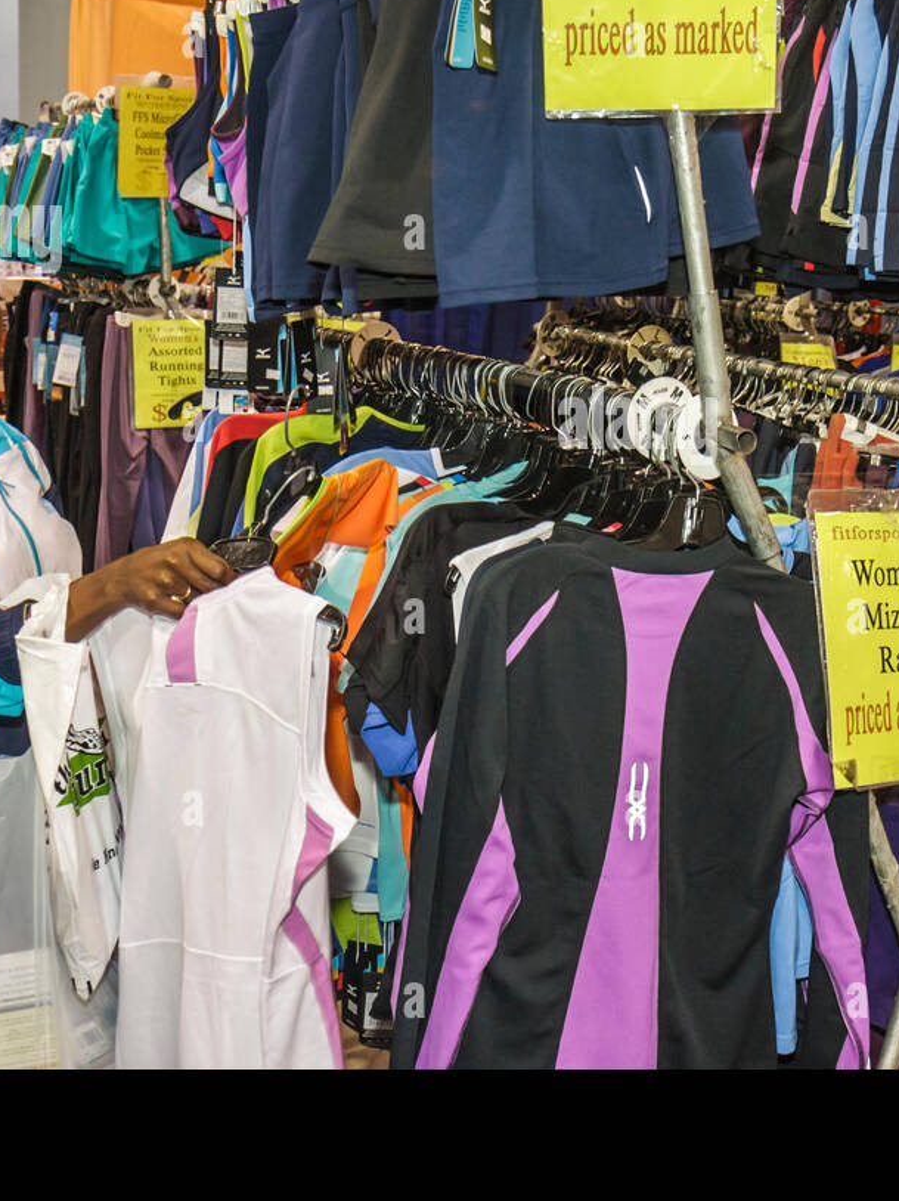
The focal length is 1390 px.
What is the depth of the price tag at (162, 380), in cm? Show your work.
Edges: (167, 318), (167, 428)
Physical size ≈ 29.1 cm
Size in pixels = 428 - 318 = 110 px
Distance from the camera = focal length * physical size / size in pixels = 1390 * 29.1 / 110 = 367.7 cm
